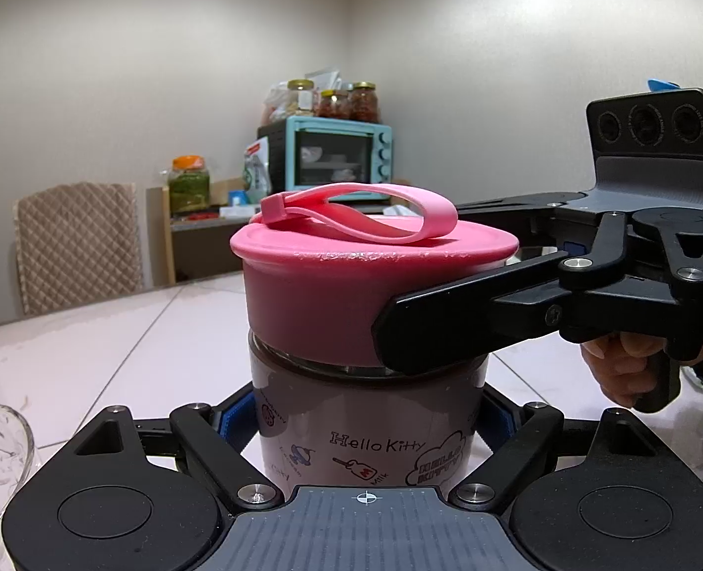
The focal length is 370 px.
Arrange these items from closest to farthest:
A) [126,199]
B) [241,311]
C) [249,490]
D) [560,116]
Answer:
1. [249,490]
2. [241,311]
3. [560,116]
4. [126,199]

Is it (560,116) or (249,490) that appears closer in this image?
(249,490)

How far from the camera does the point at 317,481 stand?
0.100 metres

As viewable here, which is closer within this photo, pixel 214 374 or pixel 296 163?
pixel 214 374

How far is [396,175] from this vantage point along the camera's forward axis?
139.0 cm

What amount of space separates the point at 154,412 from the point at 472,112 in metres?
1.204

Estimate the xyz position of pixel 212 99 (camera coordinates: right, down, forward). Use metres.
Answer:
(-0.518, -0.683, 1.183)

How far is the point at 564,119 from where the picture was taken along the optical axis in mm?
861

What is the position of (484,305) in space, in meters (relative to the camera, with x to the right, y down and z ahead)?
(0.033, 0.005, 0.088)

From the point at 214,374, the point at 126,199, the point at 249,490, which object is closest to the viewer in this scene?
the point at 249,490

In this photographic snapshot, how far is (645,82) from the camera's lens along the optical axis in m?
0.644

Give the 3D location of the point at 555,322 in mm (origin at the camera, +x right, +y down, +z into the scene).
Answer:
(50, 9, 81)

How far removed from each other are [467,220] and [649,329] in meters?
0.113

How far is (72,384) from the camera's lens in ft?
0.851

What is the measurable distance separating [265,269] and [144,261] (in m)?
1.237

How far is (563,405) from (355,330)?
0.820ft

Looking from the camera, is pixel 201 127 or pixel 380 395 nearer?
pixel 380 395

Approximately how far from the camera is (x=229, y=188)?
1.292 meters

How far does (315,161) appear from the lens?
4.043 ft

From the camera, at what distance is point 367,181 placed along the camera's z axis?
1.361 m

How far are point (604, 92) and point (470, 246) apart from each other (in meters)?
1.065

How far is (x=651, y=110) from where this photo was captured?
10.9 cm

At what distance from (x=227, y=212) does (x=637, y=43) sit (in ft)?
4.281
